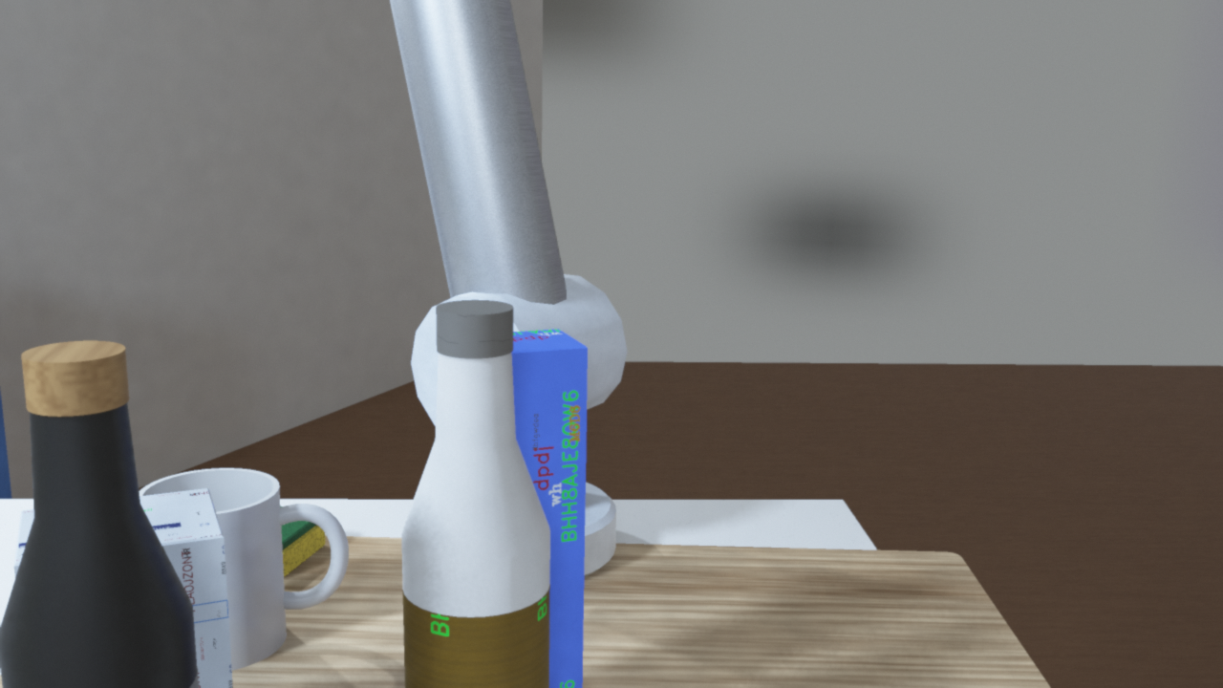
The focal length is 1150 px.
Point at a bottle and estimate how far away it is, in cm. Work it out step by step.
Location: (476, 523)
Edges: (416, 494), (536, 494)
Size in the image = 536 - 416 = 120 px
Physical size: about 4.7 cm
Distance = focal length * physical size / size in the image = 1150 * 4.7 / 120 = 45.0 cm
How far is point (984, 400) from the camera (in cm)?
472.0
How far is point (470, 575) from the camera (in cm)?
43.9
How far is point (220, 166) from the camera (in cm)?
370.6
